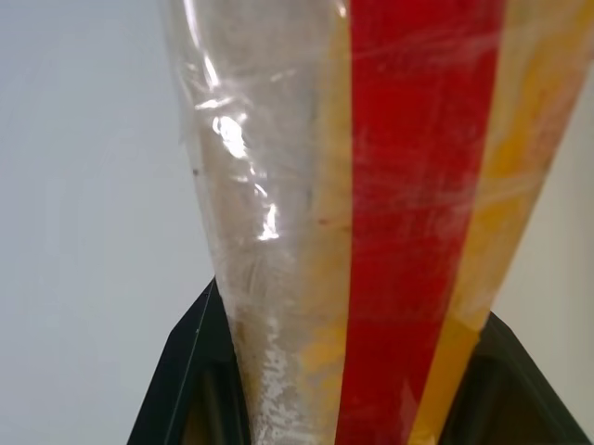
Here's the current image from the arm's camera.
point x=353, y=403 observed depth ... 64 millimeters
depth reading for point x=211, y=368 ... 61 millimeters
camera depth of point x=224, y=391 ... 64 millimeters
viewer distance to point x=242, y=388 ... 66 millimeters
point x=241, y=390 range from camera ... 66 millimeters
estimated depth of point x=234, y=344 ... 65 millimeters
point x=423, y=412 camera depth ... 65 millimeters
